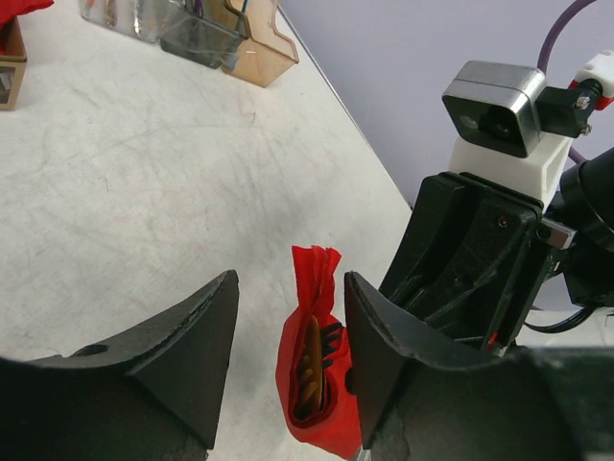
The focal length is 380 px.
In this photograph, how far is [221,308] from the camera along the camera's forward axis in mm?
117

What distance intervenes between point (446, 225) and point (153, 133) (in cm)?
30.2

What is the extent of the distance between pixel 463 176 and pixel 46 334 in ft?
0.961

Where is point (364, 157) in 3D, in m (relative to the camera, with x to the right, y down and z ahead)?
(0.103, -0.133, 0.656)

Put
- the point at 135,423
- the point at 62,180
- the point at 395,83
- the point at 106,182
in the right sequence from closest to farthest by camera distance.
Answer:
1. the point at 135,423
2. the point at 62,180
3. the point at 106,182
4. the point at 395,83

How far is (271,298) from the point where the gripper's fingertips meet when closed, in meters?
0.271

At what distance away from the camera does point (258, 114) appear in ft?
1.634

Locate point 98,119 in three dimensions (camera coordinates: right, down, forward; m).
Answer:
(-0.188, -0.104, 0.339)

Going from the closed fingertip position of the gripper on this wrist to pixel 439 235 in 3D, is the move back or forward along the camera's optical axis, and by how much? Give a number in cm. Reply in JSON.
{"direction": "forward", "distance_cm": 5.4}

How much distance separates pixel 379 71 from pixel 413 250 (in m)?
0.554

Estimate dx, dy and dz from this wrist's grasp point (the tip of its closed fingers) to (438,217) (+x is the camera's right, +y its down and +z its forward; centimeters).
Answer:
(7.7, -2.6, 5.2)

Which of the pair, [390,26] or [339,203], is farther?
[390,26]

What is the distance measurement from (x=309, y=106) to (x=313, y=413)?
1.698 ft

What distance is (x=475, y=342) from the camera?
20.8cm

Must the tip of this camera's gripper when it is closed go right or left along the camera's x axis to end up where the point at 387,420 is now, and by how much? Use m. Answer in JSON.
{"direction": "right", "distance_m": 0.021}

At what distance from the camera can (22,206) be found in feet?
0.906

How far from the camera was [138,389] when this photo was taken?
6.1 cm

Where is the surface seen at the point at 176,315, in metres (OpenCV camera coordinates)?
(-0.033, 0.021, 0.097)

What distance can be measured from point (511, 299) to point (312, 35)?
633 mm

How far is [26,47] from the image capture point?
0.315 metres

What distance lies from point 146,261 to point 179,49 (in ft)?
0.820

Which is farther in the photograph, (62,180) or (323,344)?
(62,180)

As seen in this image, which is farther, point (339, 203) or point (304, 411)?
point (339, 203)

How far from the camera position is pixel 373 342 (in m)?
0.088

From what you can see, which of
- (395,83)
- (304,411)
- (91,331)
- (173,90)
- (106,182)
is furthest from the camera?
(395,83)

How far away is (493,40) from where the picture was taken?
0.571 m

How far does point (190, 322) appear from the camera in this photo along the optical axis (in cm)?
9.2
